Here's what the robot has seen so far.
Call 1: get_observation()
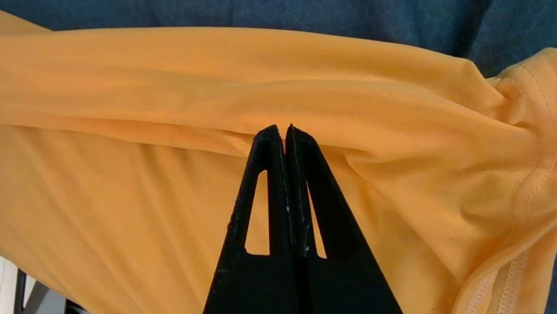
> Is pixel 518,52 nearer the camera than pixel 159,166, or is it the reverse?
pixel 518,52
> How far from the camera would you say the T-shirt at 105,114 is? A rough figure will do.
~0.24 meters
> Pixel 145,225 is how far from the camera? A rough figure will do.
~0.27 meters
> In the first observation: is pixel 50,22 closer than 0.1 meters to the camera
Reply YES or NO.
NO
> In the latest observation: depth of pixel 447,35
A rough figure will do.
~0.22 meters
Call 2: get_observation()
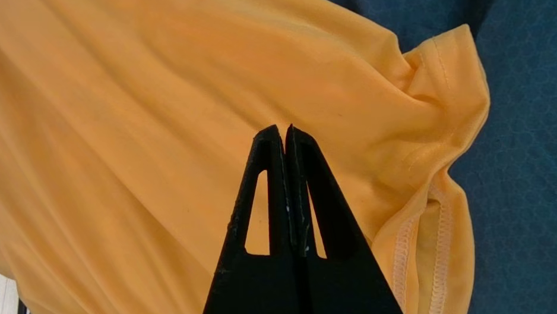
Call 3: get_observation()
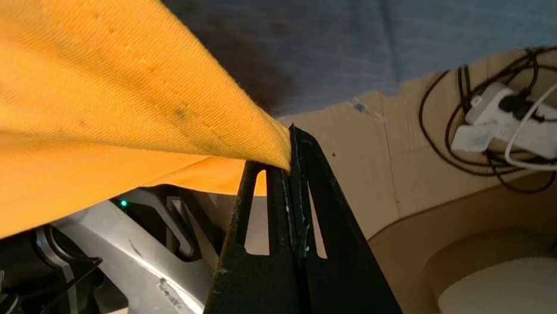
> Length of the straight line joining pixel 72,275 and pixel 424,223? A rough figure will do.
~0.80 meters
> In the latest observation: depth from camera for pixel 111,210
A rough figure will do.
~0.58 meters
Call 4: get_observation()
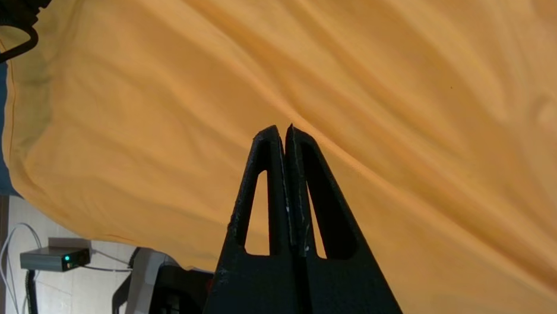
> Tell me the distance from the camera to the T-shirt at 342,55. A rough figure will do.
~0.26 meters
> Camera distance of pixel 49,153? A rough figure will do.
~0.41 meters
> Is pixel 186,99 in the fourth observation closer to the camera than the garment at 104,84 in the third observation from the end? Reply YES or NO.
NO
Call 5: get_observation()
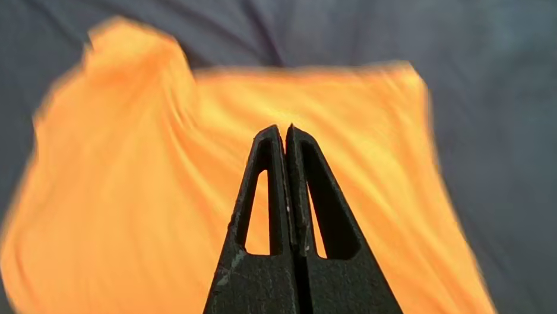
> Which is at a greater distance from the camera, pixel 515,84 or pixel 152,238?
pixel 515,84
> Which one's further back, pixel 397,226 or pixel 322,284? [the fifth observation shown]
pixel 397,226
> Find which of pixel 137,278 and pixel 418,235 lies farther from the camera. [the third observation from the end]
pixel 418,235
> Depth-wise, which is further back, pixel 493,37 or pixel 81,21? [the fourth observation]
pixel 81,21
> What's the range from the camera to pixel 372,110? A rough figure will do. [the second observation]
~0.21 meters
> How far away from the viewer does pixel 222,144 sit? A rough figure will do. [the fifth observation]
~0.48 meters
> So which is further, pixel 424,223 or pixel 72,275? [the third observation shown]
pixel 424,223
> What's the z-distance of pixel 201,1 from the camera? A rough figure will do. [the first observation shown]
~0.24 meters
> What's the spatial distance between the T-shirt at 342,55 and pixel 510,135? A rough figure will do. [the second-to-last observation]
~0.11 meters
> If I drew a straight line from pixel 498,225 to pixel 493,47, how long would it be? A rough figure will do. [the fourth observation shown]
~0.11 meters
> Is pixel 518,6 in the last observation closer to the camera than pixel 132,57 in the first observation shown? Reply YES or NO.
NO
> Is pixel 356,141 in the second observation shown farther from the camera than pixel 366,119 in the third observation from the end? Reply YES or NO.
NO
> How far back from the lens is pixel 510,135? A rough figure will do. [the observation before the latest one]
~0.23 meters
